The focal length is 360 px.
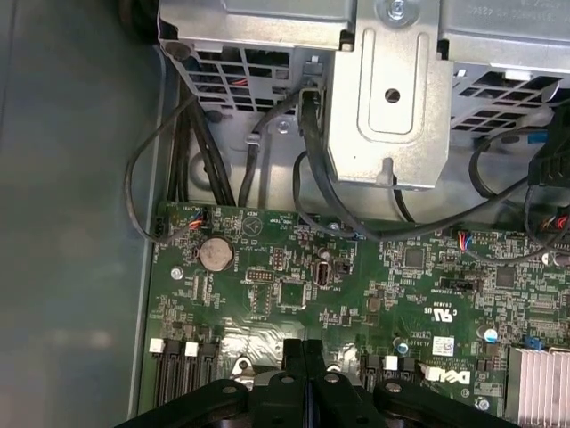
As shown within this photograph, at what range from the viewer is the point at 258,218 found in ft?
0.725

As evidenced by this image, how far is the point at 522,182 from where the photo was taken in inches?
7.88

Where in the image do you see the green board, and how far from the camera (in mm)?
(374, 293), 219 mm

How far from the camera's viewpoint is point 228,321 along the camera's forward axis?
218 mm

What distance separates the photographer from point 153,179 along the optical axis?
0.708 feet

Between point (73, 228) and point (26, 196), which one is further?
point (73, 228)

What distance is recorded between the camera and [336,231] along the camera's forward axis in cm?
21.8

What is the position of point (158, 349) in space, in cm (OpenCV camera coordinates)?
(-7.1, 7.5, 20.0)

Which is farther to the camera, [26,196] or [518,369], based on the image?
[518,369]

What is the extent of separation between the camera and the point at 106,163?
0.527ft

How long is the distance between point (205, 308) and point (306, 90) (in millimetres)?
140

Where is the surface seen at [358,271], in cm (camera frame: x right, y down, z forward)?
(4.7, 3.3, 21.9)

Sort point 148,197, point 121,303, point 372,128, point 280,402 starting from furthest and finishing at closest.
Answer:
point 148,197
point 121,303
point 372,128
point 280,402

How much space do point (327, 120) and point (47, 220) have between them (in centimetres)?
11.2

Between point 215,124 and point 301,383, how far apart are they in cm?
18.1

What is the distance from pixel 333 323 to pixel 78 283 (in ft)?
0.465

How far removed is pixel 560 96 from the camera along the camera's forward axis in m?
0.168

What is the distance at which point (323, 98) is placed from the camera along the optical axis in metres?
0.158
